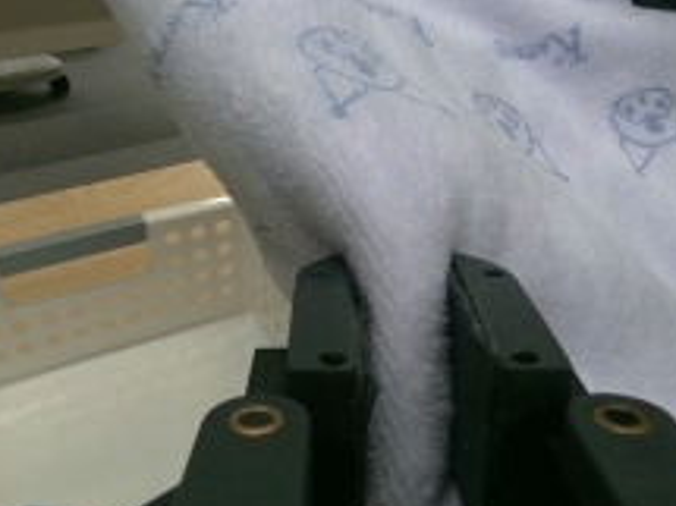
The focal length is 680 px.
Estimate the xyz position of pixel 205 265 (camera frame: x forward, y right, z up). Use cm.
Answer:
(40.3, -7.8, -0.8)

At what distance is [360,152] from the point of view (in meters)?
0.10

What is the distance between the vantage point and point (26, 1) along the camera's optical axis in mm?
1319

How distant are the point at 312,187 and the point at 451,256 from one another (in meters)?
0.02

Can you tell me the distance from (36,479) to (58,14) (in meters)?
1.25

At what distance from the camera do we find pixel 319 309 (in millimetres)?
87

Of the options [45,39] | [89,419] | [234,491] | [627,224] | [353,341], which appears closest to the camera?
[234,491]

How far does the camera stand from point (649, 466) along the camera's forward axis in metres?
0.06

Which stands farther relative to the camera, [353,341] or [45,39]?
[45,39]

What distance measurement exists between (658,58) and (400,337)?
0.14m

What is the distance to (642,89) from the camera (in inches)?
7.28

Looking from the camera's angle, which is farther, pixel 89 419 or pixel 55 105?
pixel 55 105

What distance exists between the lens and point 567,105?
17.7 centimetres

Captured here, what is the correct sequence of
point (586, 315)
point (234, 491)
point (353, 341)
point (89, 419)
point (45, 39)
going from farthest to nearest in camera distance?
point (45, 39)
point (89, 419)
point (586, 315)
point (353, 341)
point (234, 491)

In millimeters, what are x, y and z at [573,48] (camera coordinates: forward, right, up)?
(180, 62, 53)

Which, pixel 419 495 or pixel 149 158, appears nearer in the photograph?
pixel 419 495

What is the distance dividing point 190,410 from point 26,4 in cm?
122.1

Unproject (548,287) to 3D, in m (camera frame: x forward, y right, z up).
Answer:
(0.127, 0.039, -0.006)

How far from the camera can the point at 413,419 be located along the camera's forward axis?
0.300 feet

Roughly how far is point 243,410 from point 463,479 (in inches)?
1.32

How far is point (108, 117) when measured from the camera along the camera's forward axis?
180.4 centimetres

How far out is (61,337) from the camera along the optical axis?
1.250 ft

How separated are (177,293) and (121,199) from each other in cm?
15.9
